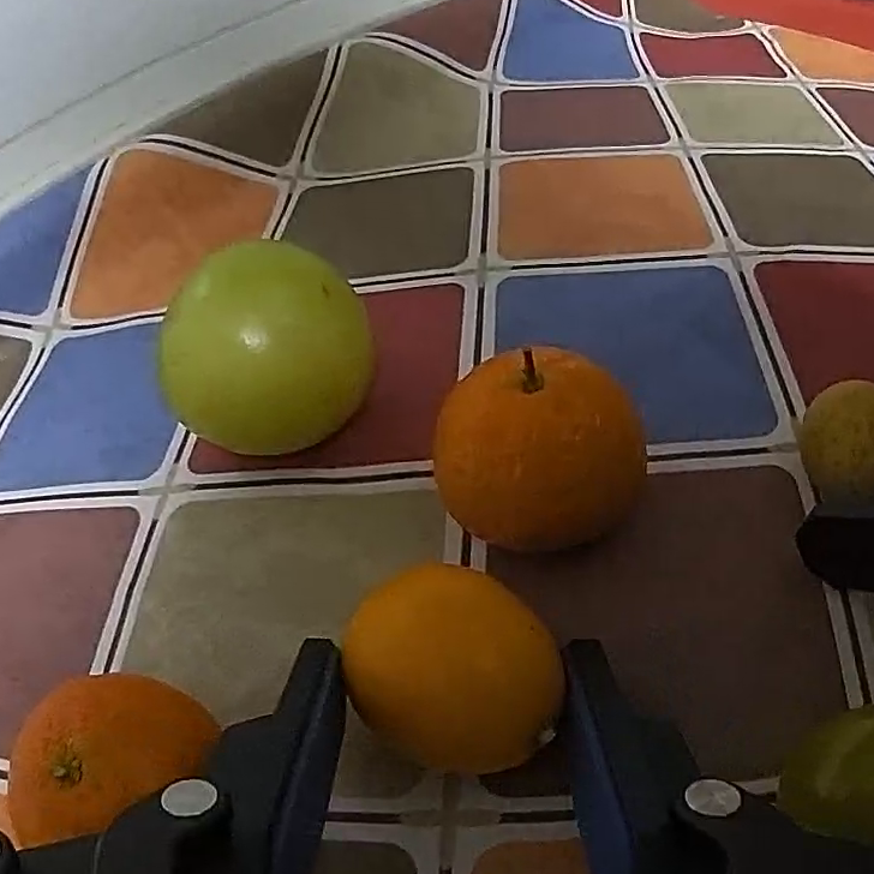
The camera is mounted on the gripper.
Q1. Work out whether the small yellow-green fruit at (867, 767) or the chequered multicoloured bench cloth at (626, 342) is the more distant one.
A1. the chequered multicoloured bench cloth

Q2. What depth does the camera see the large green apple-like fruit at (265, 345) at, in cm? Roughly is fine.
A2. around 15 centimetres

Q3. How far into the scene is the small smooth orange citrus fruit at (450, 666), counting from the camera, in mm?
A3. around 104 millimetres

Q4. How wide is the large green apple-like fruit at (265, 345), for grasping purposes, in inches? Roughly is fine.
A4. around 2 inches

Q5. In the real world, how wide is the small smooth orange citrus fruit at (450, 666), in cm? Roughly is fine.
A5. around 4 centimetres

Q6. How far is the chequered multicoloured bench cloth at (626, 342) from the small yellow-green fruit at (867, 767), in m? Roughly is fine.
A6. around 0.12 metres

